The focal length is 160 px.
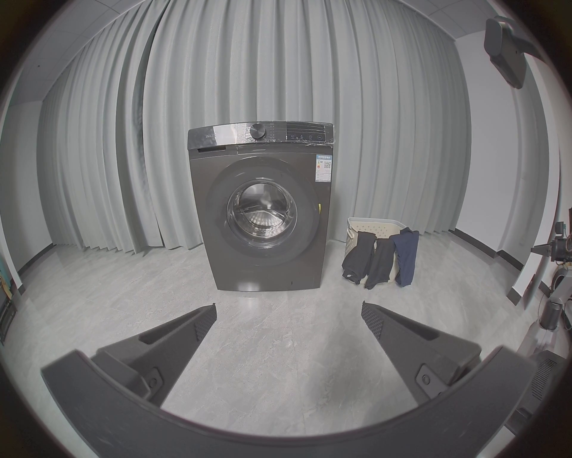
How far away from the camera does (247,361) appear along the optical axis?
48.3cm

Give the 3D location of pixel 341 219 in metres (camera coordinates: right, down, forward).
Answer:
(0.481, -0.077, 1.288)

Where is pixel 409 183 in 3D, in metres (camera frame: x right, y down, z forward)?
(1.134, -0.410, 1.156)

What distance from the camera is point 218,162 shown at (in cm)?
55.4

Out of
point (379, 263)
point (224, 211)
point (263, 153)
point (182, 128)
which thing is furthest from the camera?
point (182, 128)

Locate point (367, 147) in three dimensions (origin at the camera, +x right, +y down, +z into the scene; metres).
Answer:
(0.660, -0.648, 1.063)

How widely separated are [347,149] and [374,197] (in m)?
0.503

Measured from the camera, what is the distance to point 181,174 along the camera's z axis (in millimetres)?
1038

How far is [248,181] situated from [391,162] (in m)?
1.217

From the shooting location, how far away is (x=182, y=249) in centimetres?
124.5

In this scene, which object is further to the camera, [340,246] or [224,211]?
[340,246]

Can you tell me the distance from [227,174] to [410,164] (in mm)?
1492

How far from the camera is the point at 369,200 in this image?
3.934ft

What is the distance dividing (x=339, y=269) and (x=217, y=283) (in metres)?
0.789

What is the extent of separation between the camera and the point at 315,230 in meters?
0.643

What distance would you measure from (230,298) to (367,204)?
1.242 meters

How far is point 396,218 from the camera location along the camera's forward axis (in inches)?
51.61

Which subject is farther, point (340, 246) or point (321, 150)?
point (340, 246)

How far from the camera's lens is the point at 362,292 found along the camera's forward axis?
0.808 meters

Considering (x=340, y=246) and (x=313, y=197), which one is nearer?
(x=313, y=197)

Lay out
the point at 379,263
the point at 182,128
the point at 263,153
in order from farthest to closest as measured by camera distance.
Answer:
the point at 182,128, the point at 379,263, the point at 263,153

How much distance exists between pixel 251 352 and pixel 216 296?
39.4cm

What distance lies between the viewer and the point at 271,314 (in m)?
0.709
